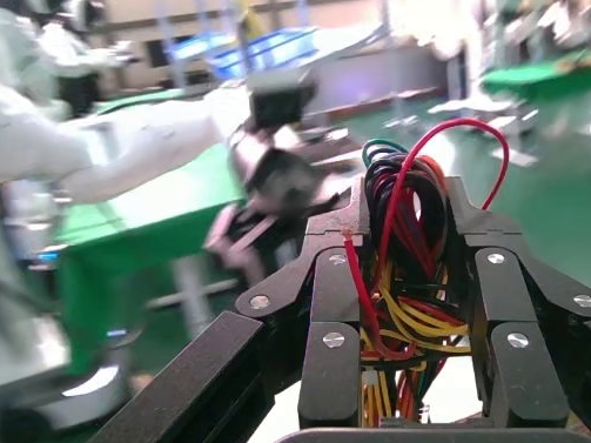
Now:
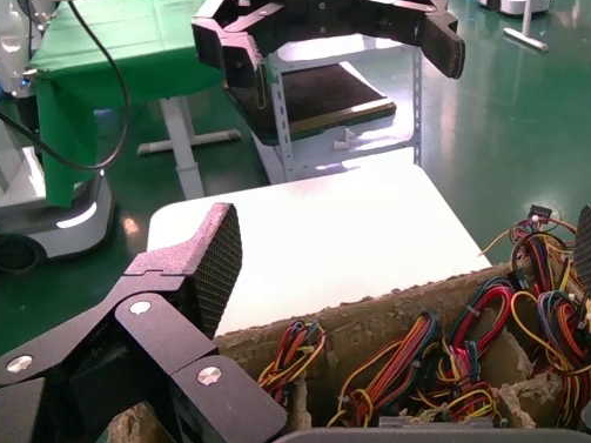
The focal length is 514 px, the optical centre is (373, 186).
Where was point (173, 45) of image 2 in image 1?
[187, 208]
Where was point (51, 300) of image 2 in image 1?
out of view
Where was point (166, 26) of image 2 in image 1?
[178, 190]
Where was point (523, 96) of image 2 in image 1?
[522, 212]
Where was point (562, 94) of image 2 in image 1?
[560, 205]
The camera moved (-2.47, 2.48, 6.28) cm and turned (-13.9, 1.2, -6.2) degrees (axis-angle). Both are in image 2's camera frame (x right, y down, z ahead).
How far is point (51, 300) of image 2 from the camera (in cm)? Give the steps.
In image 1: out of view, so can't triangulate
Estimated depth ≈ 174.5 cm
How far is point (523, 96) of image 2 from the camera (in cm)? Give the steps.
In image 1: (522, 212)
Lens distortion: small
With the camera's turn undone = (522, 212) rotated by (13.9, -1.2, 6.2) degrees = (515, 102)
Shift in x = 515 - 523 = -8 px, too small to triangulate
Estimated depth ≈ 283.0 cm
